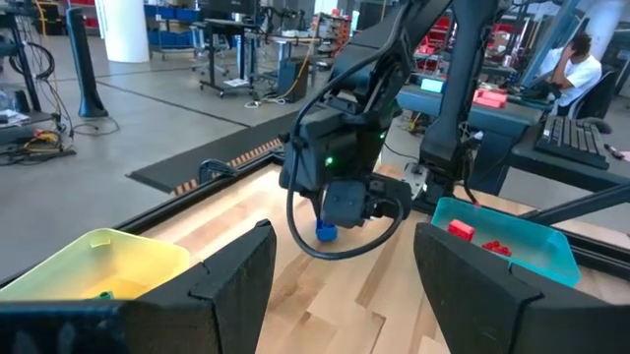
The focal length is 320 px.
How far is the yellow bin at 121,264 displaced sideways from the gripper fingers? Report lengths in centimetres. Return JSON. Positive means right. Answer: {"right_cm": -24.4}
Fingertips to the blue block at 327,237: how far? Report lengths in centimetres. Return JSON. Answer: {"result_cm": 39.2}
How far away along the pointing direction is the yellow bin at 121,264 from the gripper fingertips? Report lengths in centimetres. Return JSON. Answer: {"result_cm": 22.1}
